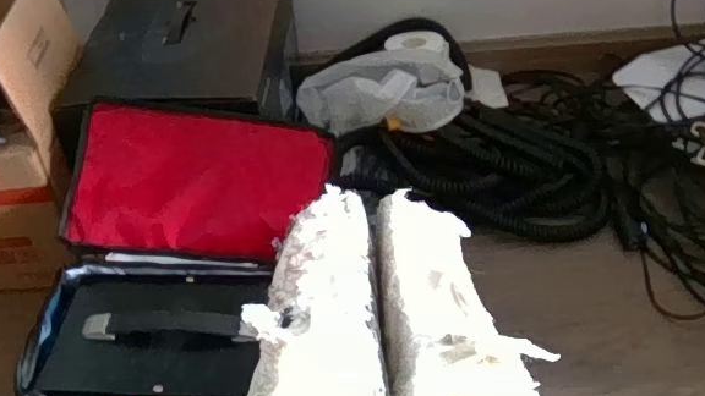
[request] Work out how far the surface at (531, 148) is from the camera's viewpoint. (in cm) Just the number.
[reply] 112.9
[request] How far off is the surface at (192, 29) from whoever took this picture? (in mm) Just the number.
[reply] 1054
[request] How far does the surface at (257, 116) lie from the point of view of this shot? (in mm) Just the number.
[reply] 936
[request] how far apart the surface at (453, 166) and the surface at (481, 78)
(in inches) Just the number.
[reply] 10.4
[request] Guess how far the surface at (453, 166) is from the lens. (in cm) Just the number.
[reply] 112.8
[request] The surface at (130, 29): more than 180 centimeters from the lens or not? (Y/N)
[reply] N
